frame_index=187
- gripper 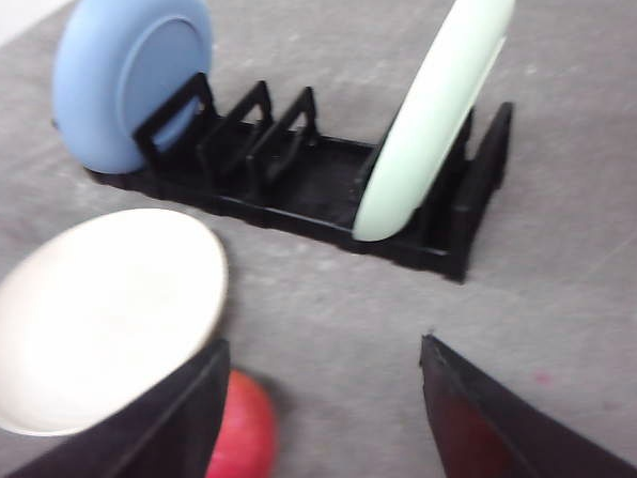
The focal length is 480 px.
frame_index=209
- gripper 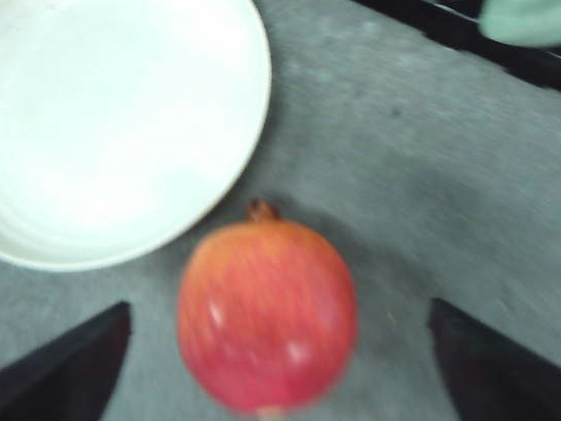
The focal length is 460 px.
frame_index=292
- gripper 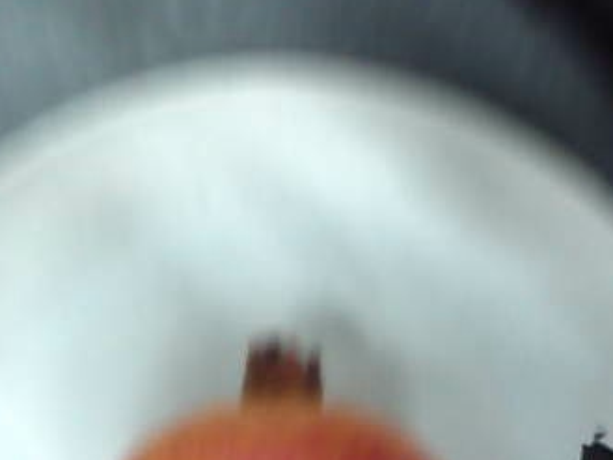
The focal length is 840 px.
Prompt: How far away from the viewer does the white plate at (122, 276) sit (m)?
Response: 0.195 metres

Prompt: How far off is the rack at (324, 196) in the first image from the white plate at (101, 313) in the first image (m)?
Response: 0.212 metres

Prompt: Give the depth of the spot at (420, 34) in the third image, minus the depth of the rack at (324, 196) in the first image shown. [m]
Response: -0.229 metres

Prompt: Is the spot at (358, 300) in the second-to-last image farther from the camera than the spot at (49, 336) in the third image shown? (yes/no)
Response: Yes

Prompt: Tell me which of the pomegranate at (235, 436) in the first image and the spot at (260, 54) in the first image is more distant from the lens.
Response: The spot at (260, 54) in the first image

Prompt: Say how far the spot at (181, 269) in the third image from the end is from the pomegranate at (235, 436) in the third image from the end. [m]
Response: 0.198 metres

